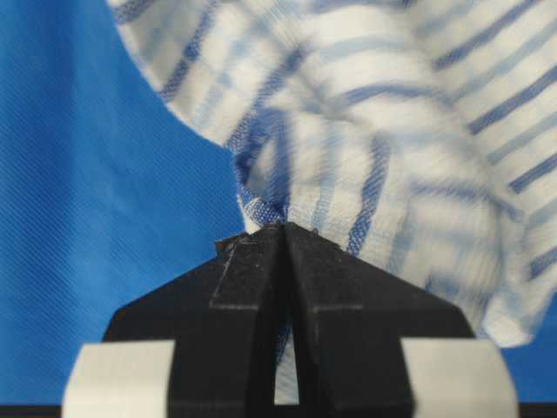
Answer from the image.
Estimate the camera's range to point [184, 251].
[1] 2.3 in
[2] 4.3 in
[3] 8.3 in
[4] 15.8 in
3

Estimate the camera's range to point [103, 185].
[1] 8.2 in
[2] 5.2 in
1

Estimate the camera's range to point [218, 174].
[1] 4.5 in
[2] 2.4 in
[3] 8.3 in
3

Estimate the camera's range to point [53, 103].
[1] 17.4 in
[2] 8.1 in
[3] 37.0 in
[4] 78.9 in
2

